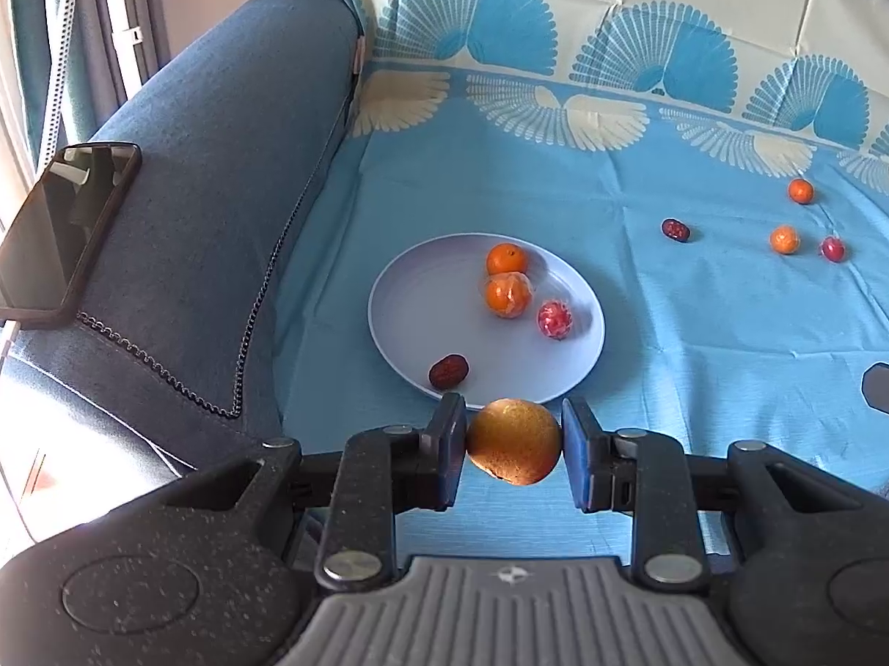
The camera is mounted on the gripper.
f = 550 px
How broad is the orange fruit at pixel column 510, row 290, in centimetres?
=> ~4.2 centimetres.
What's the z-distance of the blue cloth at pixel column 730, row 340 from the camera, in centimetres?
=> ~50.6 centimetres.
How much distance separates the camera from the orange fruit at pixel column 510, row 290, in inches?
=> ~18.4 inches.
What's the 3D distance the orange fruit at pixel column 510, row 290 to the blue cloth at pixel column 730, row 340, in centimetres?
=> ~22.4 centimetres.
